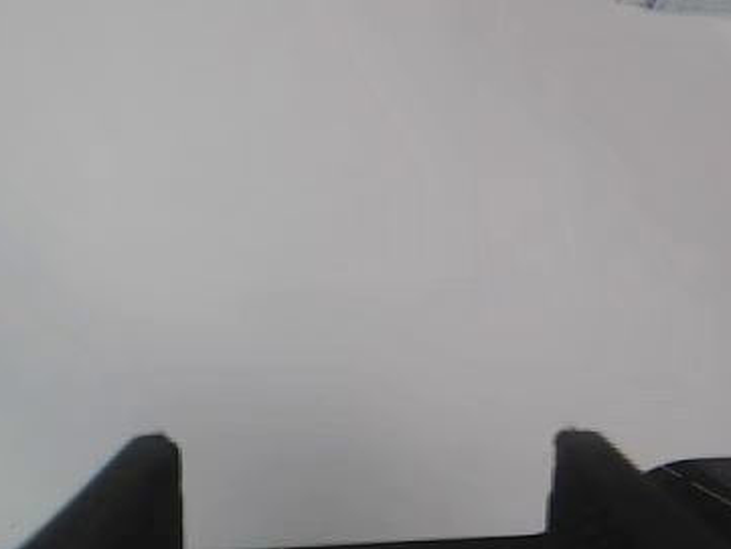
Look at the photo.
The spot at [144, 402] appears at a camera distance of 13.4 inches.
The z-distance from the camera to the spot at [543, 150] is 14.4 inches.
In camera coordinates, the spot at [339, 458] has a depth of 13.8 inches.
